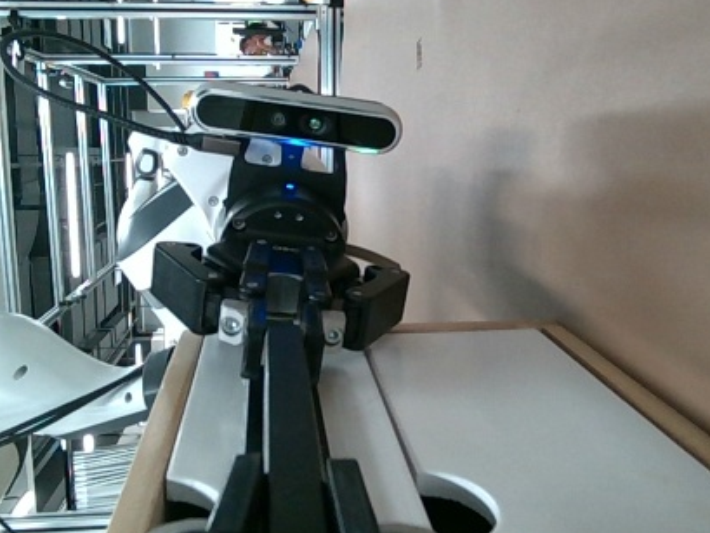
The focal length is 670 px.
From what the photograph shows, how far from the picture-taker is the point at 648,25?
27.7cm

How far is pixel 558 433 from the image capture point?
240mm

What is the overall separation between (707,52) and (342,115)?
0.503 ft

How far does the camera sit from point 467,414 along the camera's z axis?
251 mm

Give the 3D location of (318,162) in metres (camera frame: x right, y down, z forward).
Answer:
(-0.018, -0.051, 0.328)

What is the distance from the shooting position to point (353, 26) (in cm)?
117.3

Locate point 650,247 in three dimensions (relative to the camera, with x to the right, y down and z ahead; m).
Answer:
(0.123, -0.008, 0.279)

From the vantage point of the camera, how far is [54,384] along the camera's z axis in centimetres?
57.5

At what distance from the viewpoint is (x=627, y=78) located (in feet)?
0.96

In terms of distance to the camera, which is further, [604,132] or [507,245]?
[507,245]

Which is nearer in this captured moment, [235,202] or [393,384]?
[393,384]

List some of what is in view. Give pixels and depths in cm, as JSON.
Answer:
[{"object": "bar", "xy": [289, 426], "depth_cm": 17.1}]

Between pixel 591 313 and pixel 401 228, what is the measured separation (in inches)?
18.47

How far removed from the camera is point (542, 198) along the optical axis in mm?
388

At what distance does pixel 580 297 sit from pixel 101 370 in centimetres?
45.0

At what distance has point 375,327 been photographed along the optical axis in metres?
0.30

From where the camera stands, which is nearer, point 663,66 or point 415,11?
point 663,66

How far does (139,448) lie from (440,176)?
436 mm
